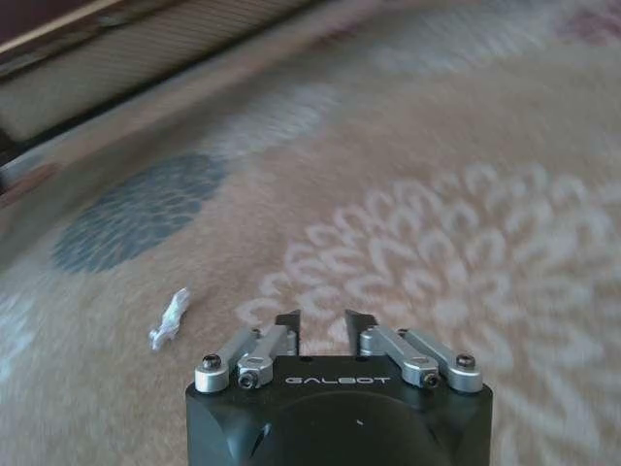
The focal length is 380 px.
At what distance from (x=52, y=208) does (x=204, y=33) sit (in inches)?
42.16

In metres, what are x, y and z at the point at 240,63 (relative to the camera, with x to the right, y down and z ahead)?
(-0.241, -0.640, 1.404)

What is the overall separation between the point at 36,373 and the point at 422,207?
20.53 inches

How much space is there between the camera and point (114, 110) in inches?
62.39

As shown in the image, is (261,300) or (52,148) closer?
(261,300)

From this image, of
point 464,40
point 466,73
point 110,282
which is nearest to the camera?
point 110,282

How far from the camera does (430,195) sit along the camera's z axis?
0.47m

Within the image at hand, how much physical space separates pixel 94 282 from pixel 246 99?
649 mm

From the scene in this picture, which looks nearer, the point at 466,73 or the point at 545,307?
the point at 545,307

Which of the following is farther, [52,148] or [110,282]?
[52,148]

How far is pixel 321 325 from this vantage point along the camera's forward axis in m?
0.38

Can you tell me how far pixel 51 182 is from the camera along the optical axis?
1088mm

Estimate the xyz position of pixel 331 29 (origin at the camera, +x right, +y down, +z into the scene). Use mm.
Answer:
(90, -707, 1292)

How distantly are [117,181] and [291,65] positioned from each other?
595 mm

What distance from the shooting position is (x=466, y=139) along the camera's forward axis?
0.53 meters

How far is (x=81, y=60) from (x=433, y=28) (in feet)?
4.32

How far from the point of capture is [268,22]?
1.72 metres

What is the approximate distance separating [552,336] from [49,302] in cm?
66.6

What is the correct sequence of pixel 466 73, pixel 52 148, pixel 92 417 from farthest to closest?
1. pixel 52 148
2. pixel 466 73
3. pixel 92 417

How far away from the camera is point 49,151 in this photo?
4.611ft

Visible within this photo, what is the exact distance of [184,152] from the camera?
88.8 cm

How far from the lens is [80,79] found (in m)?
1.50

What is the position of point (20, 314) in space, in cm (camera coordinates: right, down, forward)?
(-44.9, 12.4, 59.5)
